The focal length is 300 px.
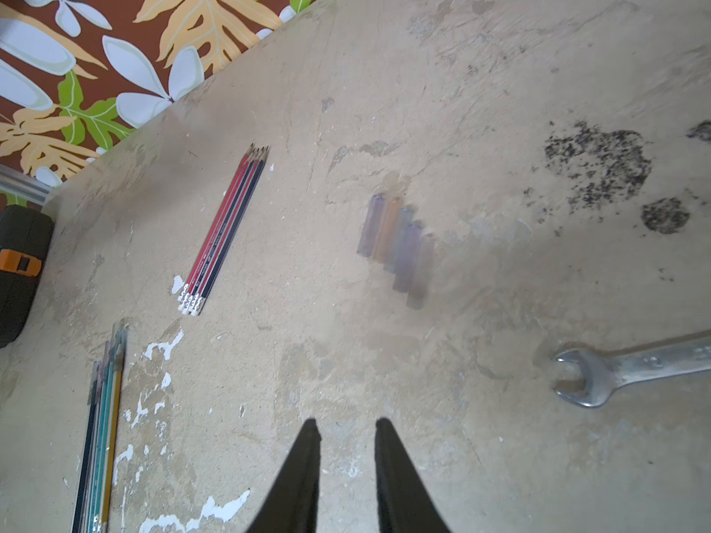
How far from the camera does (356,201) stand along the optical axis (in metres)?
0.257

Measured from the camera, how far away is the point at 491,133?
22.1cm

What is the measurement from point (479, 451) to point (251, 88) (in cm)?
43.9

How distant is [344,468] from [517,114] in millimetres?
255

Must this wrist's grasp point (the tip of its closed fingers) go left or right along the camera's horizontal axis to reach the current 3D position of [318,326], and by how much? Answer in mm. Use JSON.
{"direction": "left", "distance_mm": 27}

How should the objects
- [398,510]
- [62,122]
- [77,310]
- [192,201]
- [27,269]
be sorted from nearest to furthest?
1. [398,510]
2. [192,201]
3. [77,310]
4. [27,269]
5. [62,122]

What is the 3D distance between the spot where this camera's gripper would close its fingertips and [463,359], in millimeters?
112

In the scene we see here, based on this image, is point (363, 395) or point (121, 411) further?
point (121, 411)

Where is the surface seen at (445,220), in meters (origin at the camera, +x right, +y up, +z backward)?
(0.063, 0.031, -0.216)

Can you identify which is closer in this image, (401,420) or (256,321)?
(401,420)

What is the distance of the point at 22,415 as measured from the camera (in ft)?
1.358

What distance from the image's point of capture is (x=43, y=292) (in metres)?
0.510

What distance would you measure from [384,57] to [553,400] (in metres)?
0.299

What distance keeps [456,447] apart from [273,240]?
215 mm

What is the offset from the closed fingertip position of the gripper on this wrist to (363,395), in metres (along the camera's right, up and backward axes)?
(0.008, -0.032, -0.109)

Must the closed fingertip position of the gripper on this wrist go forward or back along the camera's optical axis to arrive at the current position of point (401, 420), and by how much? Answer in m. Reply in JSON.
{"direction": "forward", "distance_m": 0.094}

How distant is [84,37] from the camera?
1.432 feet

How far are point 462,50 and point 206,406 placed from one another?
363 mm

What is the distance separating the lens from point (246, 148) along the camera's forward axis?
356 millimetres

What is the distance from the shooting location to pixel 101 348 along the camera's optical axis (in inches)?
14.59

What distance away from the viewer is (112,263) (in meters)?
0.425

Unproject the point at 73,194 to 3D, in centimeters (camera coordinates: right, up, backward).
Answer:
(-58.3, 13.9, -59.3)

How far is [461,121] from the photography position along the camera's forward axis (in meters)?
0.235

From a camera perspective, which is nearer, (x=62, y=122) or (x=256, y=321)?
(x=256, y=321)

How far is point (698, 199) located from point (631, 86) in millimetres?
77

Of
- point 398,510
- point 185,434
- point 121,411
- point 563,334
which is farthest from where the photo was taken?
point 121,411

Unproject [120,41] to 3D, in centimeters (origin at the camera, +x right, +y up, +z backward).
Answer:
(-36.3, 32.4, -44.6)
